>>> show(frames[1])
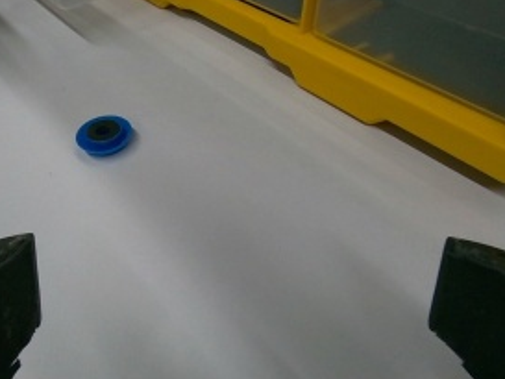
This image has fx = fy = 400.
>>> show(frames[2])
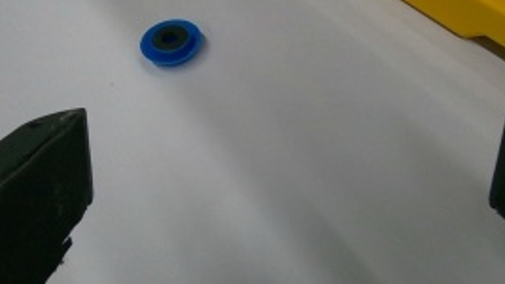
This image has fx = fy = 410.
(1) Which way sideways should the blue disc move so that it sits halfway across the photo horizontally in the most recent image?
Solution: right
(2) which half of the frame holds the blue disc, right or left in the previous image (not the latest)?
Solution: left
